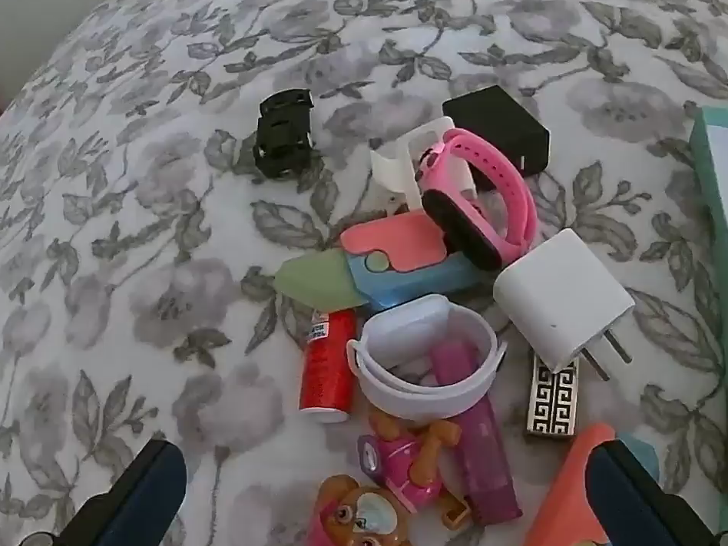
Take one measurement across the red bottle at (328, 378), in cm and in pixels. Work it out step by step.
Physical size ≈ 4.9 cm
Opposite edges: (324, 421), (335, 311)
Apparent size = √((335 − 324)² + (421 − 311)²) = 111 px
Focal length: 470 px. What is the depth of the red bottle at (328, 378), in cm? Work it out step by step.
Distance = focal length × physical size ÷ apparent size = 470 × 4.9 ÷ 111 = 20.7 cm
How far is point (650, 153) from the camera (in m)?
0.231
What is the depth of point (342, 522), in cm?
16.3
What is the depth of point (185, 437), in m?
0.222
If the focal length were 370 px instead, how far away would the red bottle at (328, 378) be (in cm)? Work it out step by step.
Distance = focal length × physical size ÷ apparent size = 370 × 4.9 ÷ 111 = 16.3 cm
